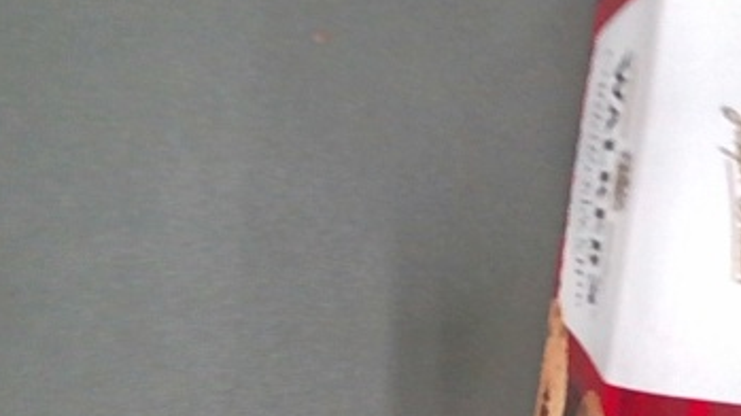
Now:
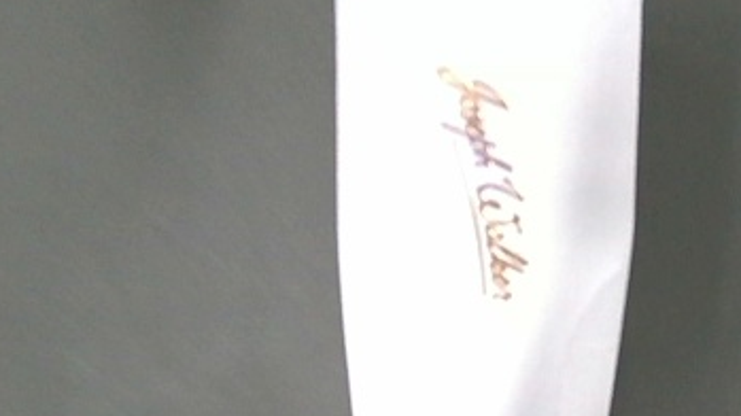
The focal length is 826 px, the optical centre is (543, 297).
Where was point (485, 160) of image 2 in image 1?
moved
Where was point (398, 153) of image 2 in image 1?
moved
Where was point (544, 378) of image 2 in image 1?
moved
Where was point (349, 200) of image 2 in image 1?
moved
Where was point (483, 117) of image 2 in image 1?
moved
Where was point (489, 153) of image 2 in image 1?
moved
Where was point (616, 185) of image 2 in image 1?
moved
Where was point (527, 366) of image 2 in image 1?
moved
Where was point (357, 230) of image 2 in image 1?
moved
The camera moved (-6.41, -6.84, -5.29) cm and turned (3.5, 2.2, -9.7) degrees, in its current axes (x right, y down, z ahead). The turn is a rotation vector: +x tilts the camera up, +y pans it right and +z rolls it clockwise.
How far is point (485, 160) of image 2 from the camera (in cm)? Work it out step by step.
Match in image 1: it moved, so can't triangulate
Depth by eye ≈ 9.9 cm
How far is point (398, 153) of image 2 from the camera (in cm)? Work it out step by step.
Match in image 1: it moved, so can't triangulate
Depth by eye ≈ 9.9 cm
